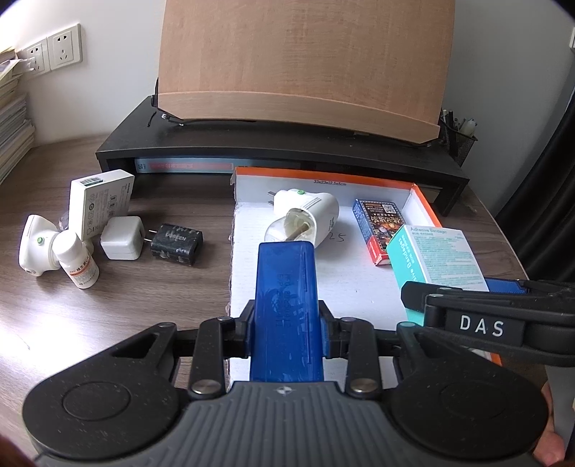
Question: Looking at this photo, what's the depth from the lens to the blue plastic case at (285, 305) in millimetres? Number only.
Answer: 123

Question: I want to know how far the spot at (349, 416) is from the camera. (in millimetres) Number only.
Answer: 49

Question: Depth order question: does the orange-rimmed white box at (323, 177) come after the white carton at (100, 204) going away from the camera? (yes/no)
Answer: Yes.

